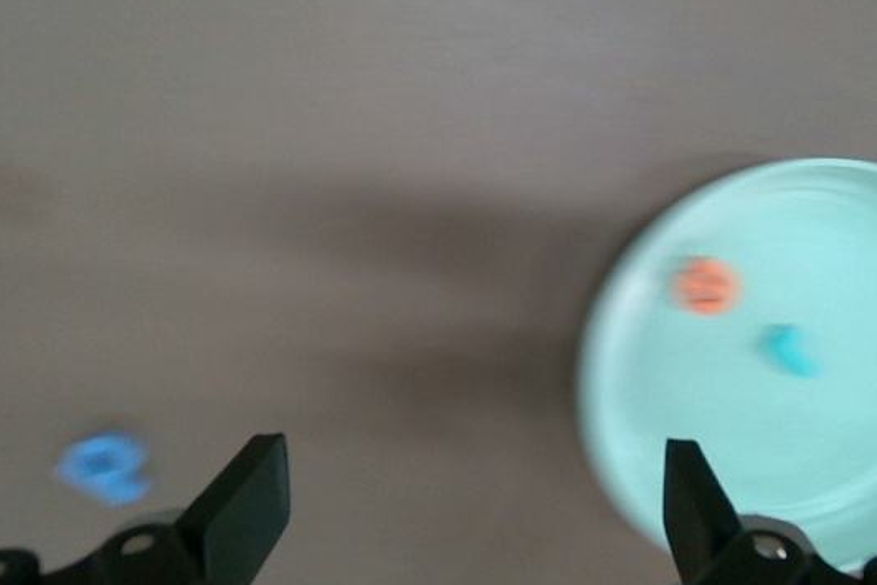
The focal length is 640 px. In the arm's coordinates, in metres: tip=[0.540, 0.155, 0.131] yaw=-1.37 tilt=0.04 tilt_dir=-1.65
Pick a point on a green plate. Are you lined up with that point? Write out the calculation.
Green plate: at (853, 397)
Spot straight below the gripper: (487, 314)
Offset right in the picture ≈ 0.177 m
Offset up in the picture ≈ -0.047 m
Picture right, in the arm's axes = (cos(yaw), sin(yaw)) = (cos(-1.37), sin(-1.37)) = (0.199, -0.980)
Picture up, in the arm's axes = (-sin(yaw), cos(yaw)) = (0.980, 0.199)
Move = offset right × picture right + offset up × picture up = 0.177 × (0.199, -0.980) + (-0.047) × (0.980, 0.199) = (-0.011, -0.183) m
New position = tip + move = (0.540, 0.155) + (-0.011, -0.183) = (0.529, -0.028) m
Length of the move = √((-0.011)² + (-0.183)²) = 0.183 m
Lined up (within 0.02 m)? 0.183 ≥ 0.02, so no
